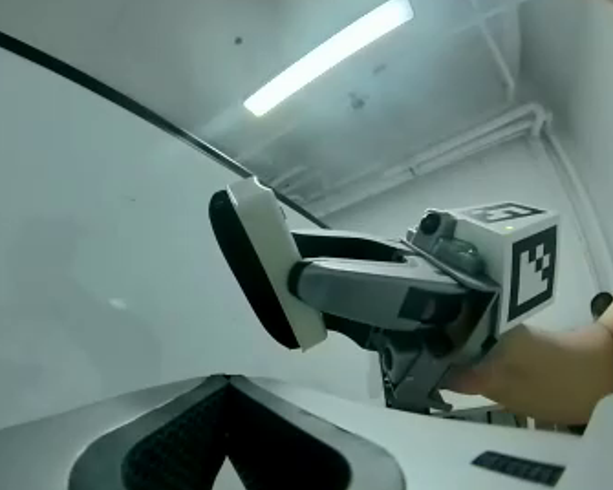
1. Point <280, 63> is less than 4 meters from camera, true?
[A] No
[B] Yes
B
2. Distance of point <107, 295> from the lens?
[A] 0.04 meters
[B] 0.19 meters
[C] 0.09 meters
B
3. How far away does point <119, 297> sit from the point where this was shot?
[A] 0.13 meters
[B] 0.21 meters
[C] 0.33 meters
B
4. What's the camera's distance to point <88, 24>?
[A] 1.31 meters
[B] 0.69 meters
A
